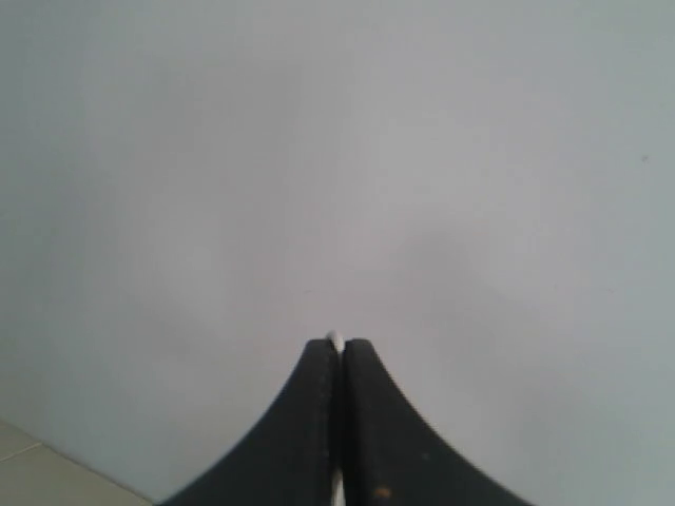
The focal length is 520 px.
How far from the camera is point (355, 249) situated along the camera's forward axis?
55.8cm

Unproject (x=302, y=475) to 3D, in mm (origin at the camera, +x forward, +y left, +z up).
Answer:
(67, 4, -31)

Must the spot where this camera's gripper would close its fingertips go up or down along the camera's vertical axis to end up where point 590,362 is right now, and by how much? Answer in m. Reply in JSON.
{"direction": "down", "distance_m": 0.080}

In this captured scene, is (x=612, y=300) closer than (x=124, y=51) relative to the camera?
Yes

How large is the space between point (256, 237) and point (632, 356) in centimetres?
40.2

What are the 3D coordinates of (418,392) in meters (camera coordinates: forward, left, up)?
(0.537, -0.085, -0.164)

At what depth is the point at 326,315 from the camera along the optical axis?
58.5 cm

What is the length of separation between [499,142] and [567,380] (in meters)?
0.220

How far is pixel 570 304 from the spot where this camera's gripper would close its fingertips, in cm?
39.7

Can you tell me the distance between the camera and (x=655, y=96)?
0.412 meters

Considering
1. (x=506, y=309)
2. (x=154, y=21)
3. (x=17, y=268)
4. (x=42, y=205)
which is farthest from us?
(x=17, y=268)

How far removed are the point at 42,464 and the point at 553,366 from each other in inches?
32.10

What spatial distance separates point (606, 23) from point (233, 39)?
370 millimetres

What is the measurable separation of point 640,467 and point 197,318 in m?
0.510

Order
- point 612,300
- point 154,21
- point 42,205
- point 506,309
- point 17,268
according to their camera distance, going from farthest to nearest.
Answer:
1. point 17,268
2. point 42,205
3. point 154,21
4. point 506,309
5. point 612,300

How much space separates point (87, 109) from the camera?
0.641 m

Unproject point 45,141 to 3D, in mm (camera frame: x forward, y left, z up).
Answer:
(689, 381, 121)

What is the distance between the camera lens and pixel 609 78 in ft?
1.396

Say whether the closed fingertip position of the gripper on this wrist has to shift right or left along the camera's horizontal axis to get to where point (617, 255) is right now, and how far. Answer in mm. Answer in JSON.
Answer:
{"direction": "right", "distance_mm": 235}

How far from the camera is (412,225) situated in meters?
0.523

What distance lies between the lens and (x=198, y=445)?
707mm

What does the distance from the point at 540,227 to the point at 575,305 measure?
7.4cm

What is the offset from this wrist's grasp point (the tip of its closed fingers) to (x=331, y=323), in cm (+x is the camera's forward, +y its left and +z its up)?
(46.3, 0.4, -6.9)

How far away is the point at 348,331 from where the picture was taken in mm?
572

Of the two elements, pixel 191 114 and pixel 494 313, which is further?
pixel 191 114

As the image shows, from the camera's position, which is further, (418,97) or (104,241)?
(104,241)

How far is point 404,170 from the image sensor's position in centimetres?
51.9
